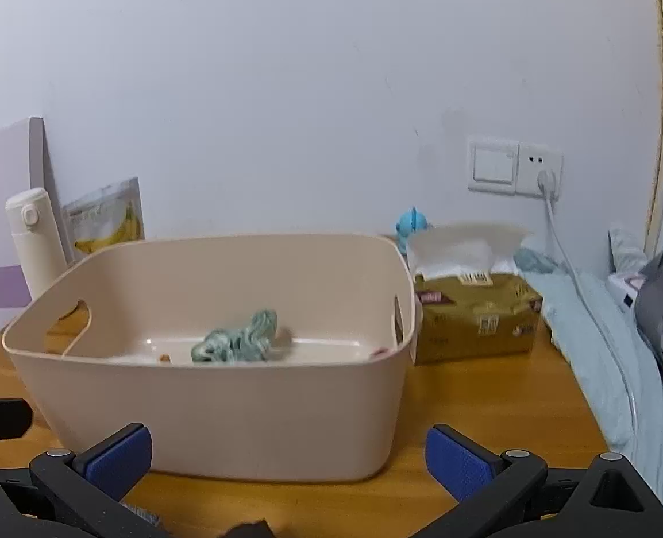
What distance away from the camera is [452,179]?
69.8 centimetres

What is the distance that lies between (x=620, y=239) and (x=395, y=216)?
44.3 cm

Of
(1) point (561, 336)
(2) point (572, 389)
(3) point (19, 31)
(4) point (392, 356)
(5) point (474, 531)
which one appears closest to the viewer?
(5) point (474, 531)

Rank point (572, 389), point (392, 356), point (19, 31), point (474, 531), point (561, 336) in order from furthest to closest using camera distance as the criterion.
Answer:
point (19, 31) > point (561, 336) > point (572, 389) > point (392, 356) > point (474, 531)

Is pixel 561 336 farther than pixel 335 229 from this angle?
No

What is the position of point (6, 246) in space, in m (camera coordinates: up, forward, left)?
(0.072, 0.704, 0.664)

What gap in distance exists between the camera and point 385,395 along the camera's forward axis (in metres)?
0.234

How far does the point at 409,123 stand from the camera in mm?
668

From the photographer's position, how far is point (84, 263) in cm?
37.2

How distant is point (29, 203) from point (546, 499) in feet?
1.900

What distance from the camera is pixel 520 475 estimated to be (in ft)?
0.251

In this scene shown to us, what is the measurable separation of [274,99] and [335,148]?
13.0 cm

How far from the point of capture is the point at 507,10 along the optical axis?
1.867 ft

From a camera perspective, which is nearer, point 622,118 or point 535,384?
point 535,384

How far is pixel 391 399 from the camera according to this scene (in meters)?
0.241

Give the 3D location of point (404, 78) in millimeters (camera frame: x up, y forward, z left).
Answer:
(308, 639, -120)

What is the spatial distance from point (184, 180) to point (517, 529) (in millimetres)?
764

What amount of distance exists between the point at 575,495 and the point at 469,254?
36.7 cm

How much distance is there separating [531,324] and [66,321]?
0.576 metres

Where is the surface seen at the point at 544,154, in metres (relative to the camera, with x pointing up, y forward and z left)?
(0.207, 0.660, -0.368)

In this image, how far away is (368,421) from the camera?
0.784ft

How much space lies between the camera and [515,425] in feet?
1.068
